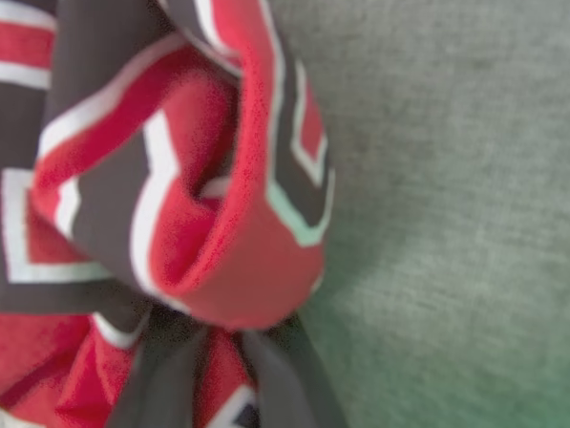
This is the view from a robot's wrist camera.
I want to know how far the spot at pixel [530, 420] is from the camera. Close to 2.8 in.
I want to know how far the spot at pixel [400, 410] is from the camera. Close to 3.2 in.
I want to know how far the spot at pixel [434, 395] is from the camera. Close to 3.1 in.
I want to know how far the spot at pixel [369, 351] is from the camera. Close to 3.3 in.
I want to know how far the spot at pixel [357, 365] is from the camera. Close to 3.4 in.
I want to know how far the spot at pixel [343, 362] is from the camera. Close to 3.4 in.
